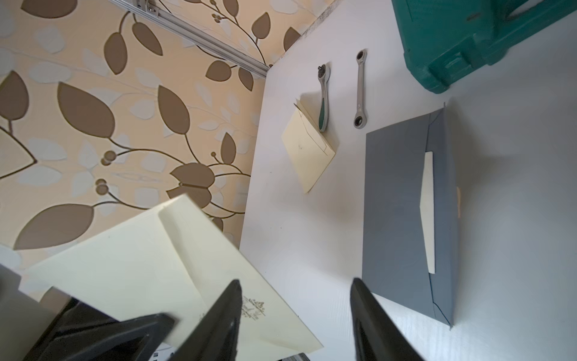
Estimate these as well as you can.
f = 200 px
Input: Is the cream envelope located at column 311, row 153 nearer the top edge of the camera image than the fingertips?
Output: yes
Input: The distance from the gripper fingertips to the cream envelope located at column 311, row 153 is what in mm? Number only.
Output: 363
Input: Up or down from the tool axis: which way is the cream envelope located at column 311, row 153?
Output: down
